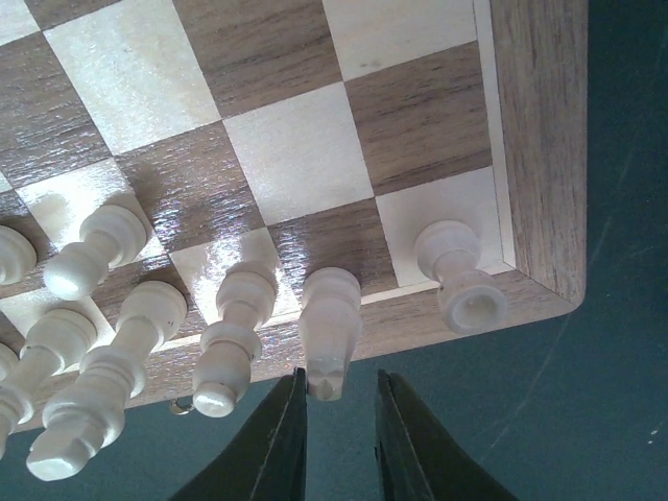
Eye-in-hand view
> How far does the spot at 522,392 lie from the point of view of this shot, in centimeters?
Around 17.6 centimeters.
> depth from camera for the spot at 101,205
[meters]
Around 0.110 meters.
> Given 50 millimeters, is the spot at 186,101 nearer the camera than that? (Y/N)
N.
